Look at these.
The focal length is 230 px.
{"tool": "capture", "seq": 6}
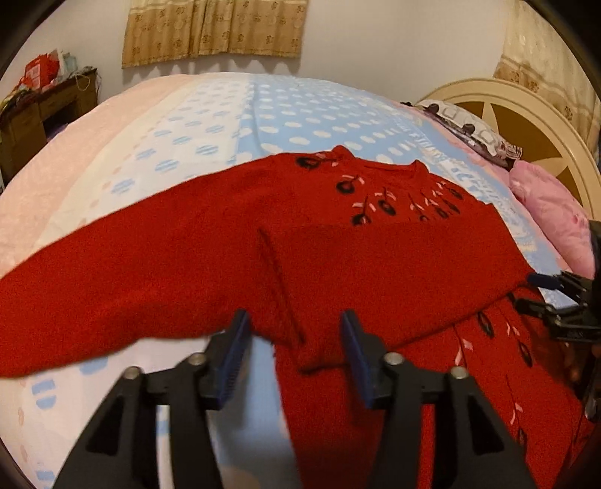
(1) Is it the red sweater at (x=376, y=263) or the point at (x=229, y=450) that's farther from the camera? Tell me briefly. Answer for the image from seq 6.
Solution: The red sweater at (x=376, y=263) lies farther out.
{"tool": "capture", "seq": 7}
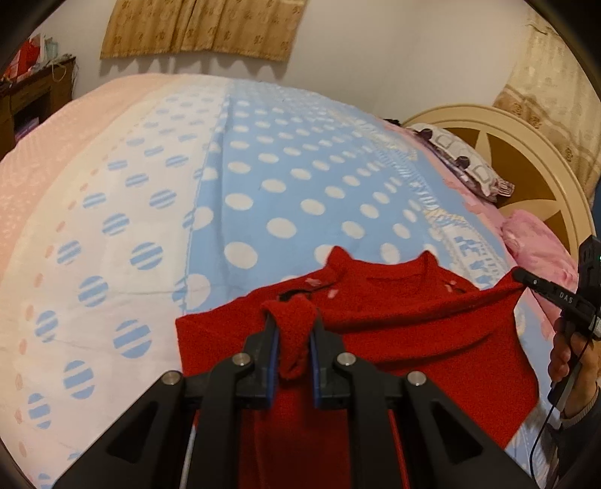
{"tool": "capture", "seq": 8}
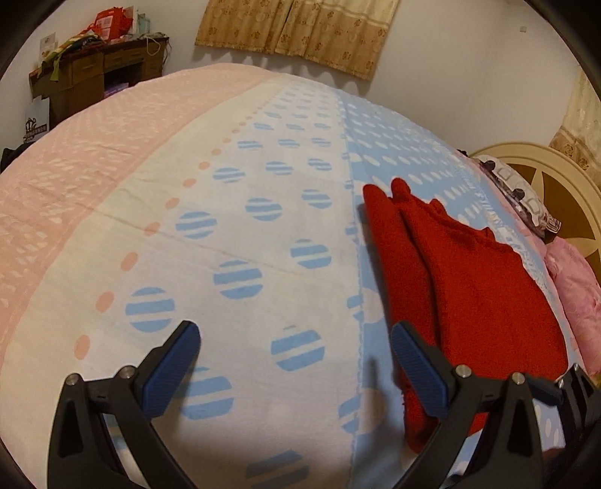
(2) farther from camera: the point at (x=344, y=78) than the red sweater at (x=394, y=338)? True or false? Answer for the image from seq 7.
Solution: True.
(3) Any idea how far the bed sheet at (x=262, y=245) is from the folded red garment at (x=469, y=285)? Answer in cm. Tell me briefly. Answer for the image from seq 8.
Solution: Straight line: 22.0 centimeters.
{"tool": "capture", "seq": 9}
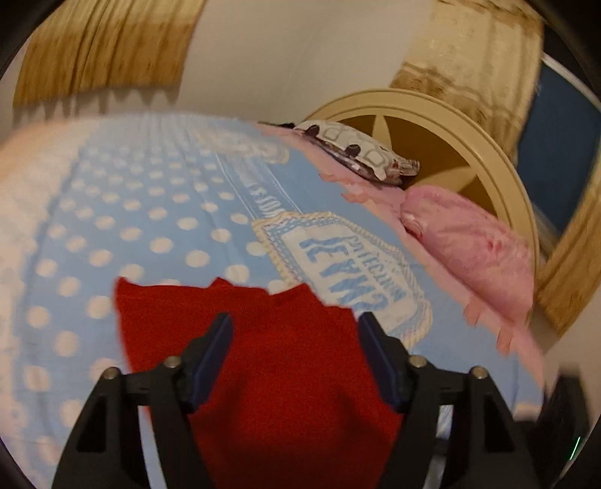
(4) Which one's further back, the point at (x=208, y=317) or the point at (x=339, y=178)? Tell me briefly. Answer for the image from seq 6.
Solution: The point at (x=339, y=178) lies farther out.
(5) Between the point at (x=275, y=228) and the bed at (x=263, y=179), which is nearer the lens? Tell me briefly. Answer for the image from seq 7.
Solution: The point at (x=275, y=228) is closer.
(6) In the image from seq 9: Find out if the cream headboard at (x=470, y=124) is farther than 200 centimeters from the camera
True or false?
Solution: False.
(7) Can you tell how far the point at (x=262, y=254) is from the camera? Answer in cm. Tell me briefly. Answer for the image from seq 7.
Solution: Roughly 20.8 centimeters from the viewpoint.
